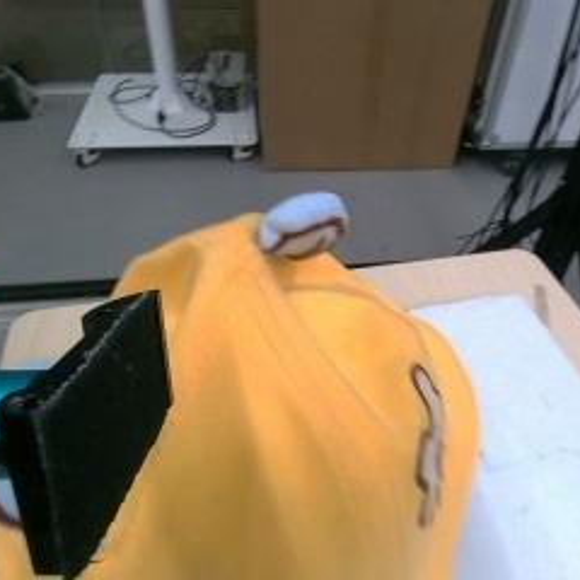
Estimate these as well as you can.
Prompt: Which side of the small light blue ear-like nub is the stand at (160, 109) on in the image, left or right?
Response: left

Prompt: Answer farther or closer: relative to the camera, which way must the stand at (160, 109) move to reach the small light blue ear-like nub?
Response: closer

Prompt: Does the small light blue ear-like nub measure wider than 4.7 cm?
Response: no

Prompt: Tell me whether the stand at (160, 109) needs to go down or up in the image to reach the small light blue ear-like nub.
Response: down

